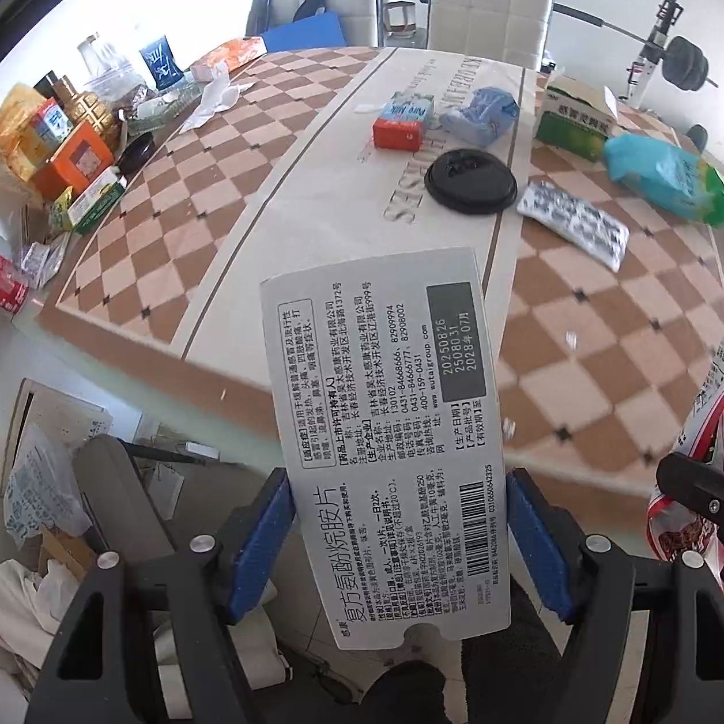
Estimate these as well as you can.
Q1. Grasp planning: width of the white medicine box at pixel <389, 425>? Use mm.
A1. 70 mm

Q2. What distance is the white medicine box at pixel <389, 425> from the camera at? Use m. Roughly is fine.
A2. 0.11 m

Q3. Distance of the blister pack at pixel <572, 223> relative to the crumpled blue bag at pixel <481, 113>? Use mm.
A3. 163 mm

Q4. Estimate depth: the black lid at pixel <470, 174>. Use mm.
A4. 289 mm

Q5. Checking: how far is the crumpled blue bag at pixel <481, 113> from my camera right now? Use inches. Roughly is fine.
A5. 12 in

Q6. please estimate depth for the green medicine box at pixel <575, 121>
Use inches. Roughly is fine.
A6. 11 in

